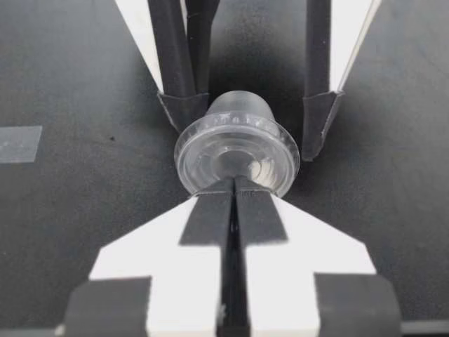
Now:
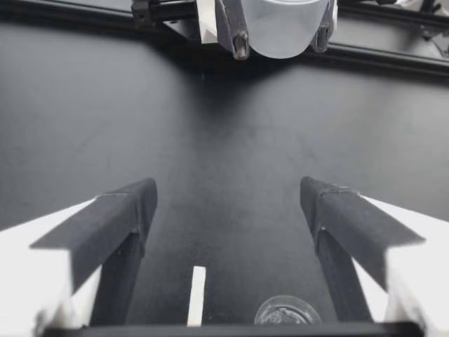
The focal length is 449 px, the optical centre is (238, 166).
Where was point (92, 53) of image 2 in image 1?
out of view
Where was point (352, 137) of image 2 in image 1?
out of view
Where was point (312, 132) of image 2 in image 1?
out of view
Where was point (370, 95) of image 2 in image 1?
out of view
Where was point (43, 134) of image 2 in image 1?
out of view
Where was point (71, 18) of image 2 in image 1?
out of view
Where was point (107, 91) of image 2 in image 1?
out of view
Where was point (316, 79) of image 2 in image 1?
out of view
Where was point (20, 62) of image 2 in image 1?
out of view
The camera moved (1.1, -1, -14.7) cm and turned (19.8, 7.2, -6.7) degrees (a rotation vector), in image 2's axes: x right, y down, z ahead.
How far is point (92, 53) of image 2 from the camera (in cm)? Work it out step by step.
Same point in image 1: out of view, so can't triangulate
Estimated depth ≈ 51.2 cm
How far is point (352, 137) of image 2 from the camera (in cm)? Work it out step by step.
Same point in image 1: out of view, so can't triangulate
Estimated depth ≈ 46.7 cm
